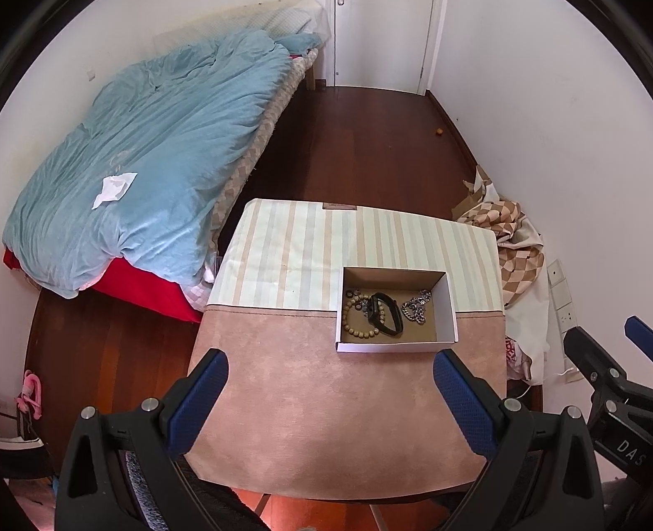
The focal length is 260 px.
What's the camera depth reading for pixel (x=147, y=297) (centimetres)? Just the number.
60
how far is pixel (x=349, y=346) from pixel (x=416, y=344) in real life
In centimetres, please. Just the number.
10
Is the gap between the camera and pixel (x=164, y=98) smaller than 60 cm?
no
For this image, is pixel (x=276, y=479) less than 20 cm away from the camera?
no
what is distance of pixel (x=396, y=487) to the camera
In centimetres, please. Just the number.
27
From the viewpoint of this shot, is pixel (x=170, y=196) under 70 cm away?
yes
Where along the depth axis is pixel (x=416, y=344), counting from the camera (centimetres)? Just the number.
33
